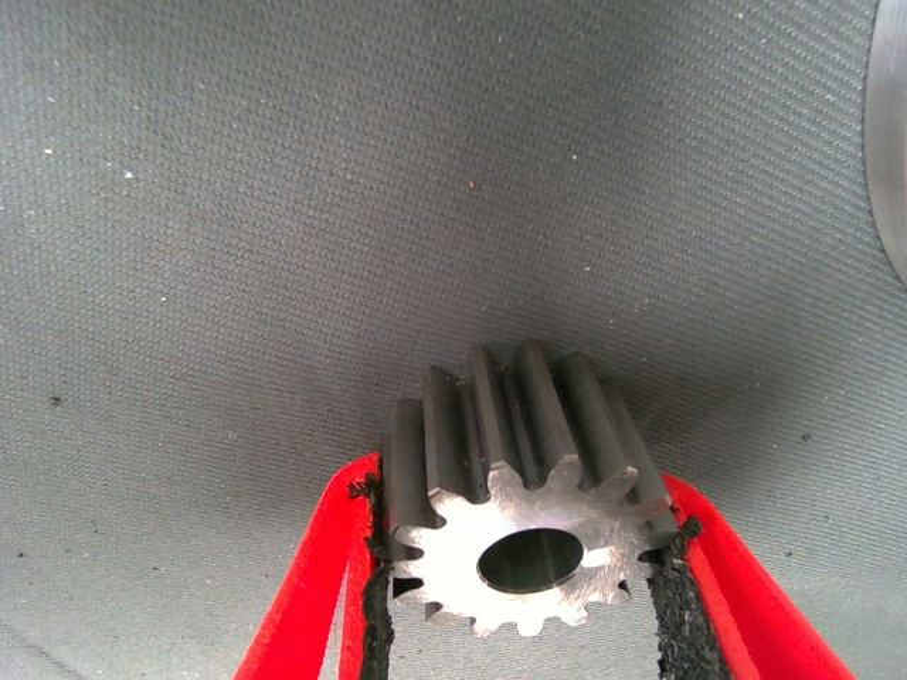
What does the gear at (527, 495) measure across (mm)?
38 mm.
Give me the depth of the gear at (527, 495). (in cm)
7.0 cm.
